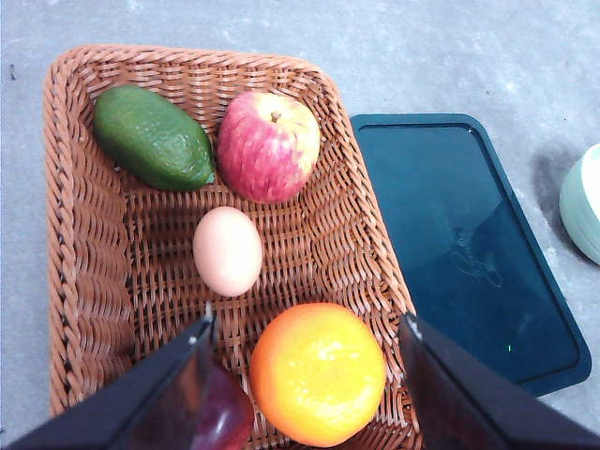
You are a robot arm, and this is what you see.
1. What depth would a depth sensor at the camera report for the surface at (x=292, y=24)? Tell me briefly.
Approximately 44.6 centimeters.
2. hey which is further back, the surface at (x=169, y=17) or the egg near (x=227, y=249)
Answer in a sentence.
The more distant is the surface at (x=169, y=17).
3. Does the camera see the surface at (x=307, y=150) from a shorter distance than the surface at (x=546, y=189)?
Yes
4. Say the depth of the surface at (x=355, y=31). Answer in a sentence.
The surface at (x=355, y=31) sits about 47.3 centimeters away.
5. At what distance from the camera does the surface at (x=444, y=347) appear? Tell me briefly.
Around 10.3 centimeters.
